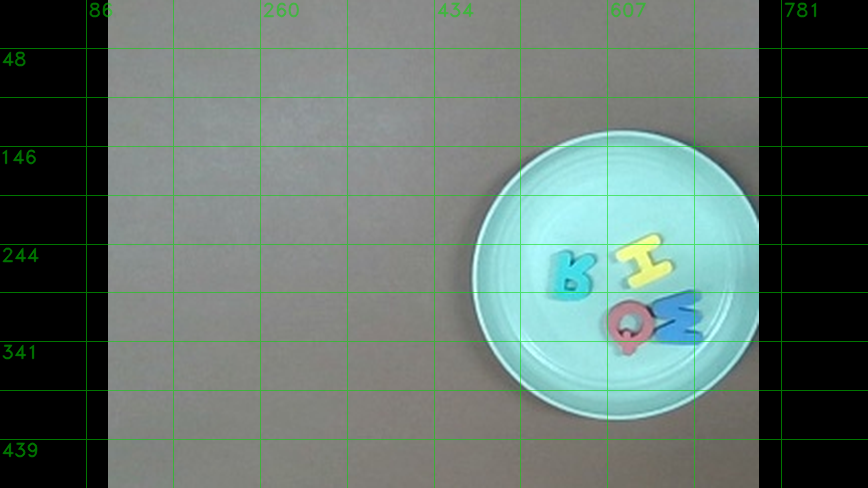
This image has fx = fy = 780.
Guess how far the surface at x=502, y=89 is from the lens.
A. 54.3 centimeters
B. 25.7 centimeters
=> A
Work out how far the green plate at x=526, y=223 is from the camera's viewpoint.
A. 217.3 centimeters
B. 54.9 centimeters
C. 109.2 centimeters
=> B
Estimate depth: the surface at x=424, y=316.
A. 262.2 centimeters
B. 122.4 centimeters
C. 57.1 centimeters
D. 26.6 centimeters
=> C
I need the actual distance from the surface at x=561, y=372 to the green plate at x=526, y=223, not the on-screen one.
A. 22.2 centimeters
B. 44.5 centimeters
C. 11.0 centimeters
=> C
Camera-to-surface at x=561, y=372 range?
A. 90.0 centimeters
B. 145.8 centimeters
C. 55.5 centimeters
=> C
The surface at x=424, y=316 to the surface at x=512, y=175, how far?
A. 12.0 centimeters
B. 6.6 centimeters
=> A
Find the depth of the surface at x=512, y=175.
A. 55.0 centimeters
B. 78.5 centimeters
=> A
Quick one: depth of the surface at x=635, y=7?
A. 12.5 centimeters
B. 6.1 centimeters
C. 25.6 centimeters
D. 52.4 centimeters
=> D
